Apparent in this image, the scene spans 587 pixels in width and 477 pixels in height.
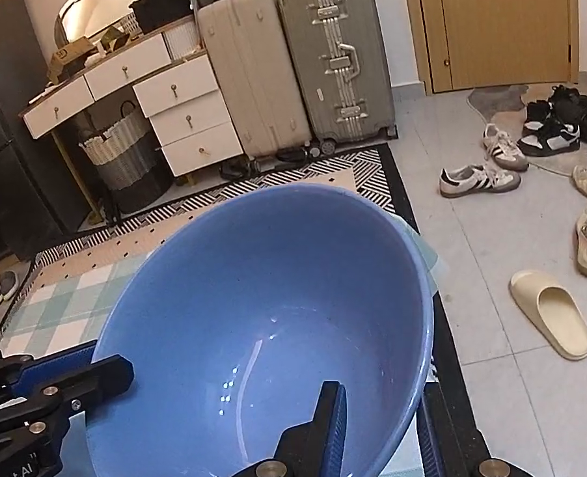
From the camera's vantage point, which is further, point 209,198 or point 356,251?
point 209,198

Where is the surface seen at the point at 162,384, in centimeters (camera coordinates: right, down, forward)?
(-7.1, 7.2, 19.0)

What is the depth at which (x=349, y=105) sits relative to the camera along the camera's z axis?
1.72 m

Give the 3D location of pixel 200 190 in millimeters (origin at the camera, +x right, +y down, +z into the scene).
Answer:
(-483, -248, 2005)

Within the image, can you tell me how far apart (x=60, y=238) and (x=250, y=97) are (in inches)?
56.43

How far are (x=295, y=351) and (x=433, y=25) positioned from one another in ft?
7.55

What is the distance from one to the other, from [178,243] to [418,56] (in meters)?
2.28

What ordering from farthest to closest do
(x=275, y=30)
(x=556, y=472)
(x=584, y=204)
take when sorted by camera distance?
(x=275, y=30) > (x=584, y=204) > (x=556, y=472)

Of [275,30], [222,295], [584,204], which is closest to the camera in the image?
[222,295]

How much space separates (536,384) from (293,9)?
5.232 feet

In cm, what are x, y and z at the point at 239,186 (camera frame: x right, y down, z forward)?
(-26.0, -25.0, 189.3)

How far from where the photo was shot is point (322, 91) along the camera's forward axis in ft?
5.57

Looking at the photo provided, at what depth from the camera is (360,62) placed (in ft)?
5.26

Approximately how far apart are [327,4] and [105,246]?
1.54 m

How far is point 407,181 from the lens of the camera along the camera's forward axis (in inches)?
58.84

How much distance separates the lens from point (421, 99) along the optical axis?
2.17 m

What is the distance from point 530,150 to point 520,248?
1.965 feet

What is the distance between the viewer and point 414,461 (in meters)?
0.26

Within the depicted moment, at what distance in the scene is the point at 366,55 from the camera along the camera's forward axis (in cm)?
158.5

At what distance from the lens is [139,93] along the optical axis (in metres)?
1.73

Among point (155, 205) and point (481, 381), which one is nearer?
point (481, 381)

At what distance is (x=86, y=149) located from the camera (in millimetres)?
1924

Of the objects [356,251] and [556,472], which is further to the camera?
[556,472]
